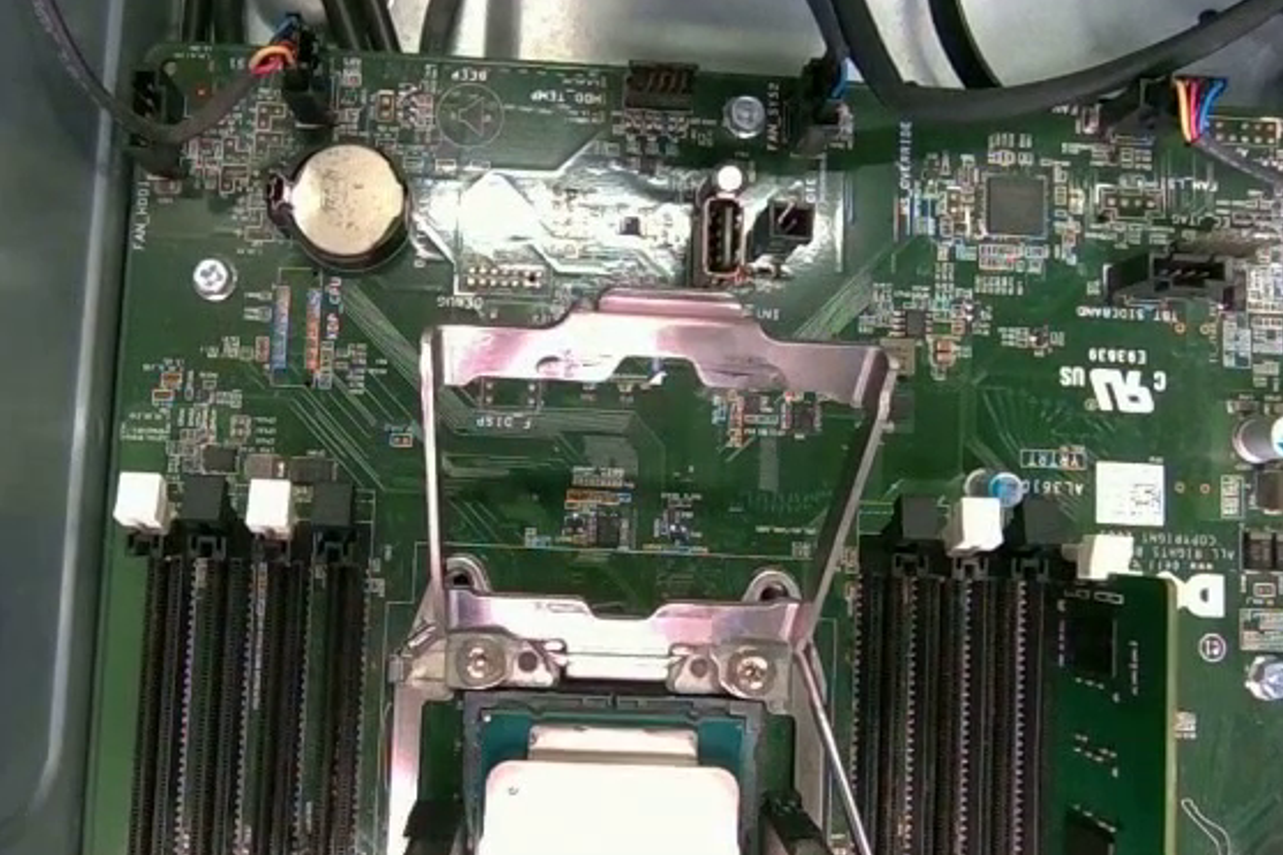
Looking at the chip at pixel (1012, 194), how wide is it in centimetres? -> Something like 1.1cm.
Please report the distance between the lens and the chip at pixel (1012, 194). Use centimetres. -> About 16.9cm.
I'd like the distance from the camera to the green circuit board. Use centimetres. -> It's roughly 16.9cm from the lens.
